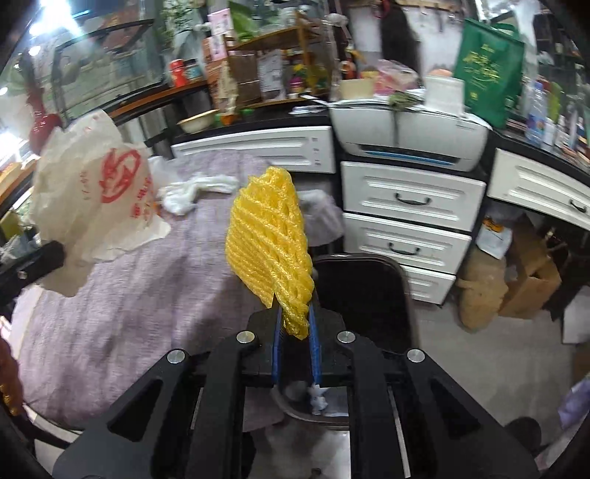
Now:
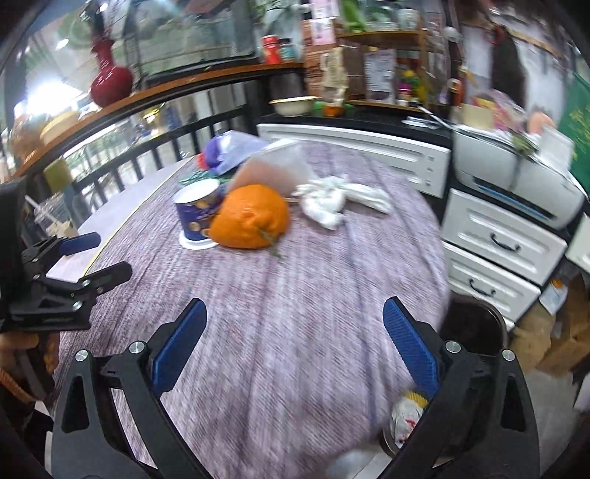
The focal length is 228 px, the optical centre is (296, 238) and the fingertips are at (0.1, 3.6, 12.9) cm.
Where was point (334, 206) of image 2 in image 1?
[186, 198]
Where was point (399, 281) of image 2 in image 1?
[216, 239]
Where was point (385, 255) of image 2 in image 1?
[215, 223]
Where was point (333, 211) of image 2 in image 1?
[184, 202]
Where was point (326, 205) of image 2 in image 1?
[179, 198]
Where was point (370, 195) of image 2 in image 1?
[210, 183]
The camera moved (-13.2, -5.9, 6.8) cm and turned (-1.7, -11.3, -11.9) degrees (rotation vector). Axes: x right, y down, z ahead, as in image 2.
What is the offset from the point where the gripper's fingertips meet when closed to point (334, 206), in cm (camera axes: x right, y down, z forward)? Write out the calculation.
Match in image 1: (186, 198)
Lens distortion: too large to triangulate
Depth by eye ~ 26.3 cm
Right of the camera ~ 4.5 cm
Down from the camera ~ -3.8 cm
From the fingertips = (right, down, depth) - fingertips = (4.5, -3.8, 26.3) - (0.1, 3.6, 12.9) = (4.4, -7.4, 13.4) cm
Would closing now pinch that exact spot? no
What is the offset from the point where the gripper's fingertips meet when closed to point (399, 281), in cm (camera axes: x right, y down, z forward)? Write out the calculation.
Match in image 1: (216, 239)
Lens distortion: too large to triangulate
Depth by eye ~ 19.1 cm
Right of the camera ~ 9.5 cm
Down from the camera ~ 3.9 cm
From the fingertips = (right, down, depth) - fingertips = (9.5, 3.9, 19.1) - (0.1, 3.6, 12.9) = (9.4, 0.3, 6.2) cm
Would closing now pinch that exact spot? no
